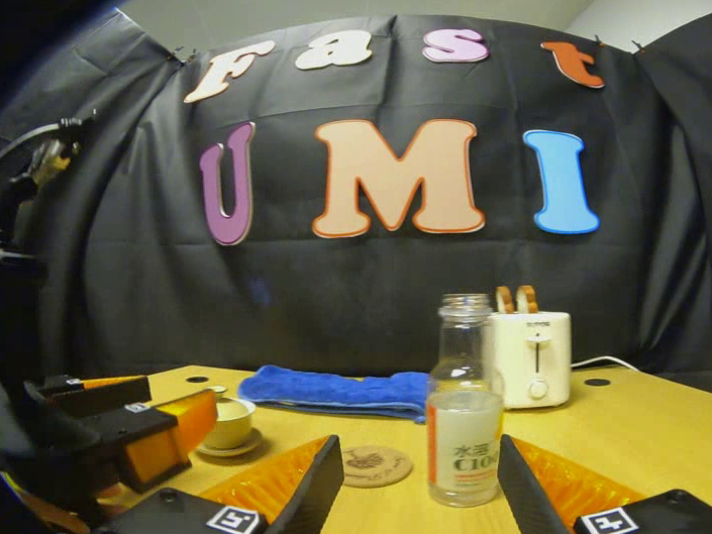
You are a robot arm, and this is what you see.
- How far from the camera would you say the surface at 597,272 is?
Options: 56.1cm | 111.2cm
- 56.1cm
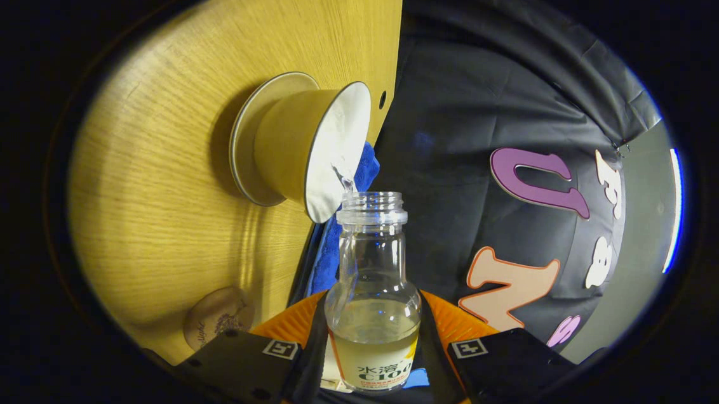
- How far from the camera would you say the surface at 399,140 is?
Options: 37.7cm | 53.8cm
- 53.8cm
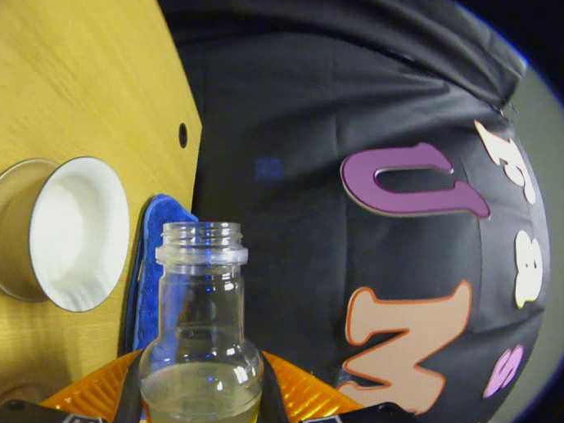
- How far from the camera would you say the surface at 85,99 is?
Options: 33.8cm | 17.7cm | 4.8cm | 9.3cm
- 17.7cm
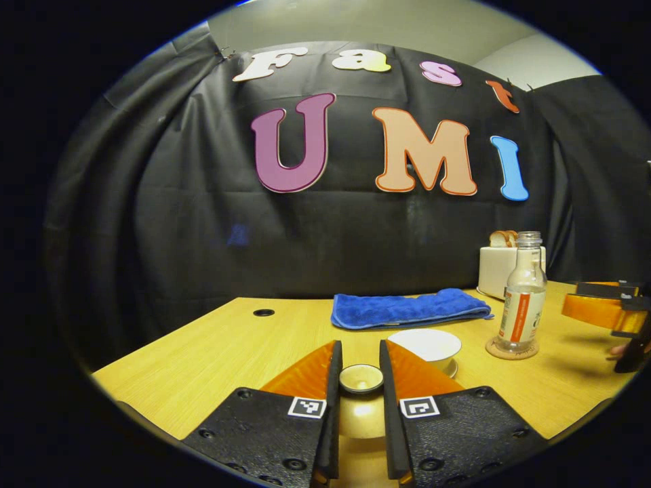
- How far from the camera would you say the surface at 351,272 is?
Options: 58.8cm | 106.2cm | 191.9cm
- 58.8cm
